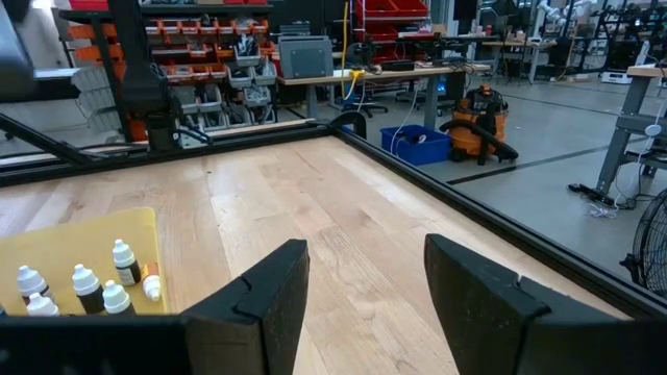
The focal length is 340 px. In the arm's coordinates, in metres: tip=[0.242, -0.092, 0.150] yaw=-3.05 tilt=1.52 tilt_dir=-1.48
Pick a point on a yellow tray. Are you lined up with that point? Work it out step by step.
Yellow tray: at (52, 249)
Going straight down, the gripper lands: below the image
Offset right in the image ≈ -0.280 m
Offset up in the image ≈ 0.172 m
Image right, in the arm's axes = (cos(yaw), sin(yaw)) = (cos(-3.05), sin(-3.05)) = (-0.996, -0.091)
Image up, in the arm's axes = (-sin(yaw), cos(yaw)) = (0.091, -0.996)
Move = offset right × image right + offset up × image up = -0.280 × (-0.996, -0.091) + 0.172 × (0.091, -0.996) = (0.295, -0.146) m
Target = tip + move = (0.242, -0.092) + (0.295, -0.146) = (0.537, -0.238) m
Length of the move = √(0.295² + (-0.146)²) = 0.329 m
Lined up (within 0.02 m)? 0.329 ≥ 0.02, so no
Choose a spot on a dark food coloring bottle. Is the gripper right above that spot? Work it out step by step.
Dark food coloring bottle: at (128, 270)
Going straight down, the gripper lands: below the image
Offset right in the image ≈ -0.210 m
Offset up in the image ≈ 0.166 m
Image right, in the arm's axes = (cos(yaw), sin(yaw)) = (cos(-3.05), sin(-3.05)) = (-0.996, -0.091)
Image up, in the arm's axes = (-sin(yaw), cos(yaw)) = (0.091, -0.996)
Move = offset right × image right + offset up × image up = -0.210 × (-0.996, -0.091) + 0.166 × (0.091, -0.996) = (0.224, -0.146) m
Target = tip + move = (0.242, -0.092) + (0.224, -0.146) = (0.466, -0.238) m
Length of the move = √(0.224² + (-0.146)²) = 0.267 m
Lined up (within 0.02 m)? 0.267 ≥ 0.02, so no
